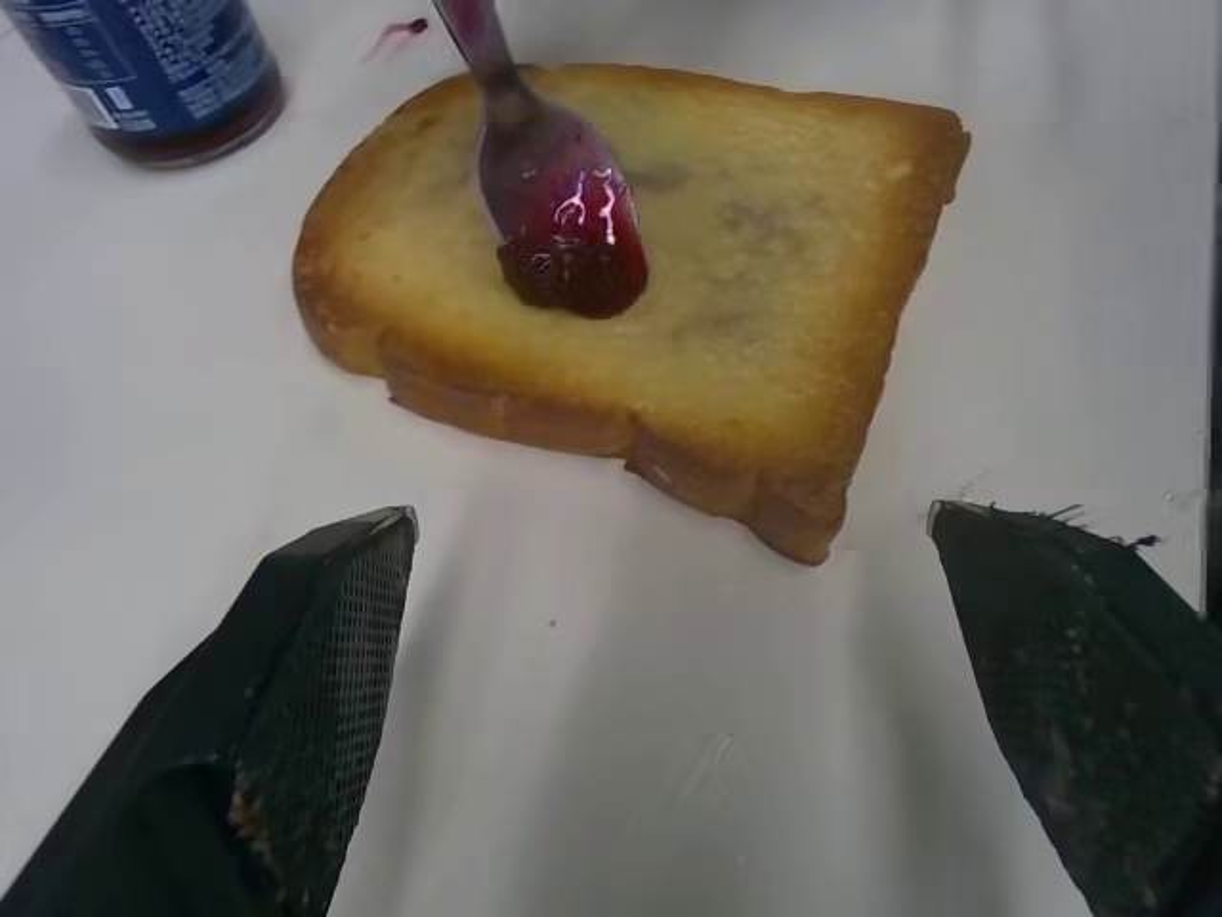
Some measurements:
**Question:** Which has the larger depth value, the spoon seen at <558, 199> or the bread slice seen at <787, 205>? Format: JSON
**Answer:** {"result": "bread slice"}

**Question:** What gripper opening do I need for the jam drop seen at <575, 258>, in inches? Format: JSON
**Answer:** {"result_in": 1.0}

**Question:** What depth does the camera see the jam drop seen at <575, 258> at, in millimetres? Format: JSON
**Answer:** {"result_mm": 136}

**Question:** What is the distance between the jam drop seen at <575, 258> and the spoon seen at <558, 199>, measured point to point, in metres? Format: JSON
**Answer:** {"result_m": 0.011}

